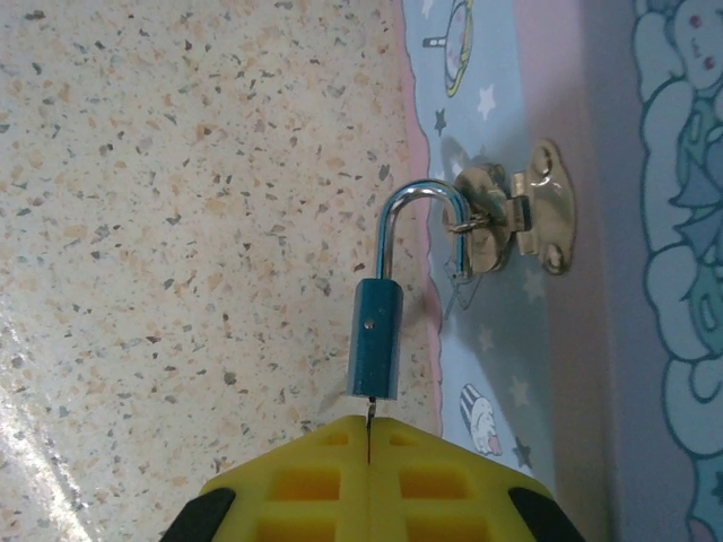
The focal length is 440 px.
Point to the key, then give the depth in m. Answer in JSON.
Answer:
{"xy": [368, 422], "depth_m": 0.086}

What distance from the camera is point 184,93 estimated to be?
11.8 cm

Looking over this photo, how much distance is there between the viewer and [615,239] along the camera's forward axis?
64 mm

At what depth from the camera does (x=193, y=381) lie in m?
0.121

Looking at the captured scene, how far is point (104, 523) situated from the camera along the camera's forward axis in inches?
4.57

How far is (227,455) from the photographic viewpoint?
123 mm

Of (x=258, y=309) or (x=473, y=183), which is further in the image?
(x=258, y=309)

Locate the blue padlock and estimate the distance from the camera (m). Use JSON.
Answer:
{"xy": [376, 352], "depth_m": 0.088}

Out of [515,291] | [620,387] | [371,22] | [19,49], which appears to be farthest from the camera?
[371,22]

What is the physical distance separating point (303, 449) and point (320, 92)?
0.321 ft

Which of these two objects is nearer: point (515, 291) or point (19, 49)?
point (515, 291)

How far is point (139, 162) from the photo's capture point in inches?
4.56

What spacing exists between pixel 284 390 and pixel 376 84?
0.094m

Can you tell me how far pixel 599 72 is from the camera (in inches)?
2.42

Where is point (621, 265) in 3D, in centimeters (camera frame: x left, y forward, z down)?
(-3.8, 6.4, -0.1)

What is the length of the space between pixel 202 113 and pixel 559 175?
0.094 metres

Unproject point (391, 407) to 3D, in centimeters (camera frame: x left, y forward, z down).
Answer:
(-0.9, 13.5, 4.0)

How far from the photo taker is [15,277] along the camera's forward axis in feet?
0.359
